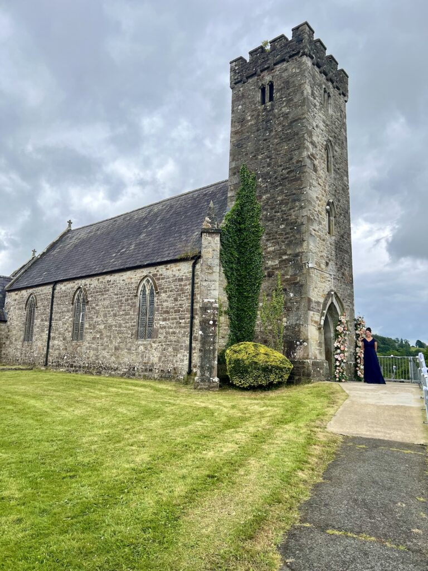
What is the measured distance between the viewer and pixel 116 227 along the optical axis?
26.5m

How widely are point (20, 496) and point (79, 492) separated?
26.7 inches

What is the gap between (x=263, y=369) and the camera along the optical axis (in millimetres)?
13586

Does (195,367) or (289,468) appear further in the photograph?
(195,367)

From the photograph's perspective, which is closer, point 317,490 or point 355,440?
point 317,490

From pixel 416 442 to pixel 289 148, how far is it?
13.4 metres

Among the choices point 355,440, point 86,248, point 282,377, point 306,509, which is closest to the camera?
point 306,509

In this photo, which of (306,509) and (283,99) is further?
(283,99)

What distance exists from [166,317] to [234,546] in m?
14.2

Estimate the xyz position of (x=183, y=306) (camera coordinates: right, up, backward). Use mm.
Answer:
(-1343, -924, -16938)

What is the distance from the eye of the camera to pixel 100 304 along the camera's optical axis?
820 inches

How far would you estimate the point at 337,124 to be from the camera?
64.0ft

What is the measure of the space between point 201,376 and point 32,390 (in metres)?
6.09

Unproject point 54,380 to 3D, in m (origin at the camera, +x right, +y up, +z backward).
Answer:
(-7.12, -4.23, -17.14)

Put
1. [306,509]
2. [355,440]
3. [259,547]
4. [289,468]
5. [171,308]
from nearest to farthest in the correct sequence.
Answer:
1. [259,547]
2. [306,509]
3. [289,468]
4. [355,440]
5. [171,308]

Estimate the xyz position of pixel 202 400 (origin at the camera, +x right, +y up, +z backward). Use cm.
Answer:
(-37, -355, -1183)

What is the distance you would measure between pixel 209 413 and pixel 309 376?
6111 millimetres

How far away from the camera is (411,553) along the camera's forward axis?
356cm

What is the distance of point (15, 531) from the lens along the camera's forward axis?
150 inches

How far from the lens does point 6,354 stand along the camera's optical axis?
88.0ft

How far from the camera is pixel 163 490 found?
4.83 meters

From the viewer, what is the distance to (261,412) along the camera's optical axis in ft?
32.5

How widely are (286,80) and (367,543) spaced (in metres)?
18.5
